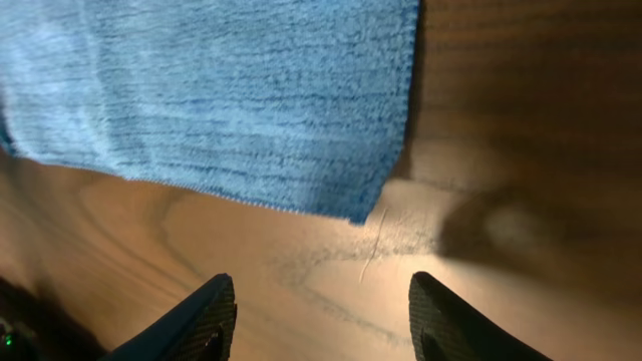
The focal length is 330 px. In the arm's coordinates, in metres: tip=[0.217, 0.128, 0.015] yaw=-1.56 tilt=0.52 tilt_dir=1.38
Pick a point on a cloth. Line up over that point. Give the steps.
Cloth: pixel (226, 98)
Where the gripper would land: (356, 253)
Offset right in the picture ≈ -0.054 m
Offset up in the picture ≈ 0.053 m
Picture right, in the arm's axes = (cos(yaw), sin(yaw)) = (cos(-1.56), sin(-1.56)) = (0.011, -1.000)
Picture up, in the arm's axes = (-sin(yaw), cos(yaw)) = (1.000, 0.011)
Move = offset right * picture right + offset up * picture up = -0.054 * (0.011, -1.000) + 0.053 * (1.000, 0.011) = (0.052, 0.055) m
Goal = tip + move = (0.217, 0.128) + (0.052, 0.055) = (0.269, 0.183) m
Distance to move = sqrt(0.052^2 + 0.055^2) = 0.076 m
Lined up already (within 0.02 m)? 0.076 >= 0.02, so no
